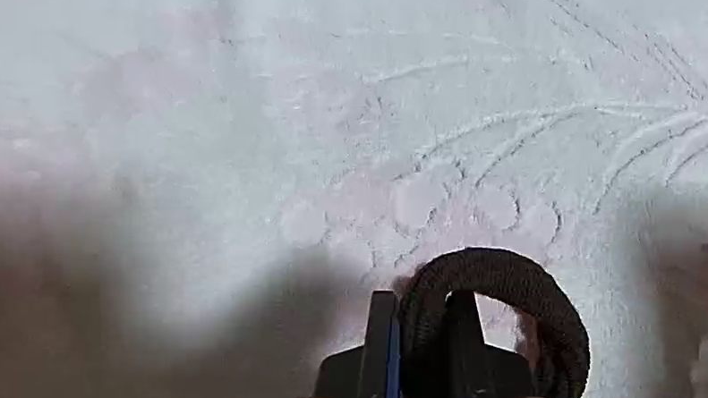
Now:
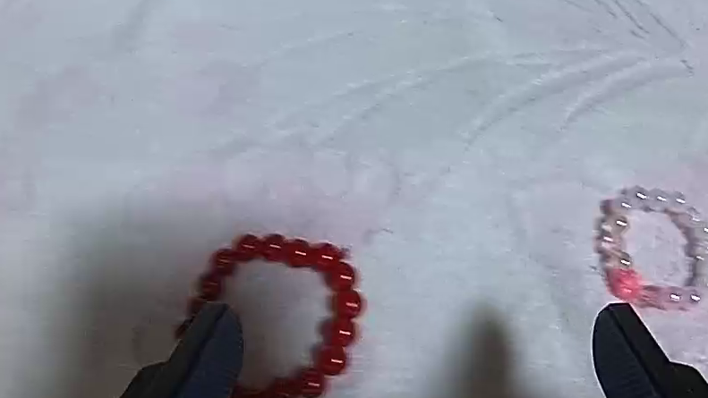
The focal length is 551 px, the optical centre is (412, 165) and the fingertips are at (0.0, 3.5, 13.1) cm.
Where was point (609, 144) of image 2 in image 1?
[705, 197]
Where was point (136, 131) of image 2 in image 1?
[262, 138]
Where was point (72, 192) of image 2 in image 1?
[193, 202]
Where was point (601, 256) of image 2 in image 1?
out of view
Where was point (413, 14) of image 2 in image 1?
[515, 52]
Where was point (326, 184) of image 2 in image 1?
[497, 217]
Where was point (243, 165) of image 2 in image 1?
[407, 190]
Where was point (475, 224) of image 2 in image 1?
[622, 261]
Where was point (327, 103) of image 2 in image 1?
[471, 134]
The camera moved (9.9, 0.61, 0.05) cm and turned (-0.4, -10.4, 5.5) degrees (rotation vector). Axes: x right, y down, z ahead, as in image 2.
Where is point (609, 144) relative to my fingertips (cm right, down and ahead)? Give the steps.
Same point in image 1: (705, 197)
Lens distortion: too large to triangulate
Estimated depth: about 20.5 cm
Right of the camera: about 7.7 cm
Down from the camera: about -0.8 cm
From the fingertips = (right, down, depth) - fingertips = (7.7, -0.8, 20.5) - (0.0, 3.5, 13.1) = (7.7, -4.3, 7.4) cm
Is that point where the fingertips would close? no
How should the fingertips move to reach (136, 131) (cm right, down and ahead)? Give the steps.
Same point in image 1: (262, 138)
Lens distortion: too large to triangulate
Estimated depth: about 21.8 cm
Right of the camera: about -12.0 cm
Down from the camera: about -1.5 cm
From the fingertips = (right, down, depth) - fingertips = (-12.0, -1.5, 21.8) - (0.0, 3.5, 13.1) = (-12.0, -5.0, 8.7) cm
Is that point where the fingertips would close? no
